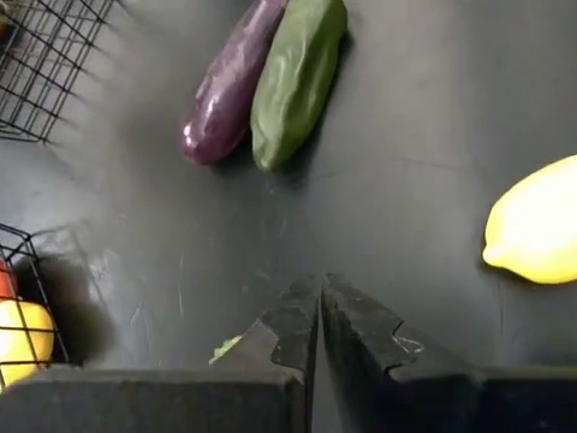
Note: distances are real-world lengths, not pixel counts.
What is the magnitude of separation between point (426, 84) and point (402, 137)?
3.7 cm

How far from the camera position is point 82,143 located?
0.344 meters

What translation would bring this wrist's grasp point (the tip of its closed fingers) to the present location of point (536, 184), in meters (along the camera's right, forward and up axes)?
(0.102, 0.065, 0.034)

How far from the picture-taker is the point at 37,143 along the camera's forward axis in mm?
367

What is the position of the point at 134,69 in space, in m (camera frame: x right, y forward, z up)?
(-0.136, 0.341, 0.130)

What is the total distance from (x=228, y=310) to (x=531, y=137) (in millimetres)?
207

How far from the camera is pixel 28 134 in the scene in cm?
35.7

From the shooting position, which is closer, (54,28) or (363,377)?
(363,377)

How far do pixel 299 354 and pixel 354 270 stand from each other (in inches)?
6.90

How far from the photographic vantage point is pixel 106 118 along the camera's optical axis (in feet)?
1.115

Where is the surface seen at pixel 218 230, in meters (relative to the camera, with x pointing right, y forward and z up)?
(-0.049, 0.273, -0.010)

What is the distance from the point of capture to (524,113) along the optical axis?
0.218 meters

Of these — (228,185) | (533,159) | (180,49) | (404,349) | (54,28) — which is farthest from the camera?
(54,28)

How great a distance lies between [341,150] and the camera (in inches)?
9.95

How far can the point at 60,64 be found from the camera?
381 mm

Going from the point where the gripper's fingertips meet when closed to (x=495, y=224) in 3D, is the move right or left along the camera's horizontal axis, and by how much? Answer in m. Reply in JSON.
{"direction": "right", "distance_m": 0.088}

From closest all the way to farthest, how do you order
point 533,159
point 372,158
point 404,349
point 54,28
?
point 404,349 → point 533,159 → point 372,158 → point 54,28

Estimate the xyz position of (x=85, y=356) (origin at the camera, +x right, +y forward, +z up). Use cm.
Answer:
(-15.4, 29.0, -10.6)

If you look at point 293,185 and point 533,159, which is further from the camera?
point 293,185

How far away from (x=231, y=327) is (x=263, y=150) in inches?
4.55

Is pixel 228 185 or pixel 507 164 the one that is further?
pixel 228 185

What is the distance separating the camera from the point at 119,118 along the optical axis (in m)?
0.333

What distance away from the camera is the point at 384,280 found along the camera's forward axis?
22.6cm

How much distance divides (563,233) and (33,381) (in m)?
0.184

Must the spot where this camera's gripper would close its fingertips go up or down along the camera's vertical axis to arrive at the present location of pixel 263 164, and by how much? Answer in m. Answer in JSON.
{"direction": "up", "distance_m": 0.052}

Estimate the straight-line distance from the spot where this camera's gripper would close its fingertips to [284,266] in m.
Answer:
0.141

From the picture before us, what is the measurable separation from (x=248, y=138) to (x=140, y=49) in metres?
0.152
